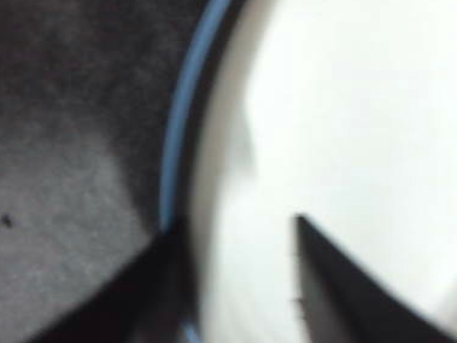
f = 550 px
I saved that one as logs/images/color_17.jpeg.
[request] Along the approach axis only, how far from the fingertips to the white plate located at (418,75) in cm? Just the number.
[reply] 7
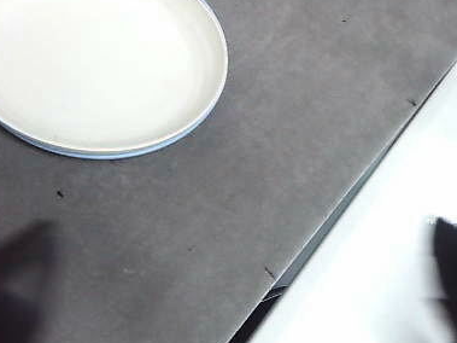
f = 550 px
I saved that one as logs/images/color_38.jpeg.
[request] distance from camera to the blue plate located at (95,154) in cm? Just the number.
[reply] 40
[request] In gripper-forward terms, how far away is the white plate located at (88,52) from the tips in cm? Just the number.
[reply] 33
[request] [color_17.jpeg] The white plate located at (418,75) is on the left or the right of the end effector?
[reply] right
